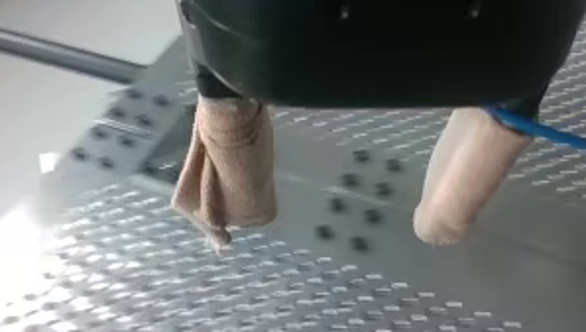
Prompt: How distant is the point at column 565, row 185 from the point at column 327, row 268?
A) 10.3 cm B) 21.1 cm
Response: B

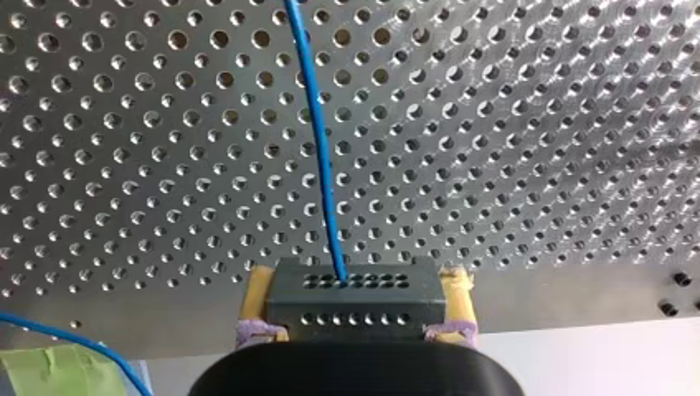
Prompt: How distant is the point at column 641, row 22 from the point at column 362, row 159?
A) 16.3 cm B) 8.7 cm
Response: A

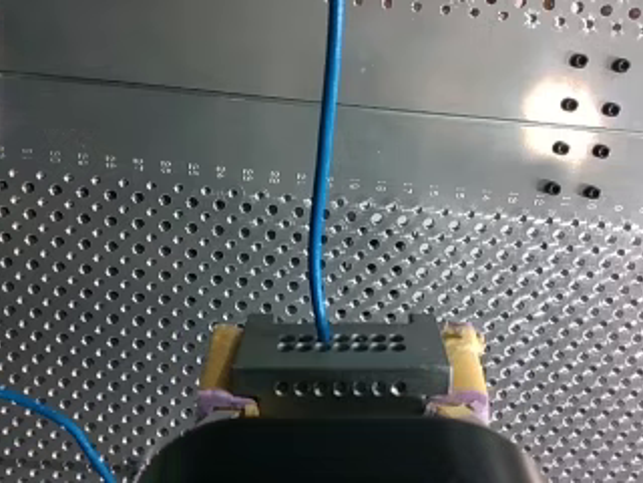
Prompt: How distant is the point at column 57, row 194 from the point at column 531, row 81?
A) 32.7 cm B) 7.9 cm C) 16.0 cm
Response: A

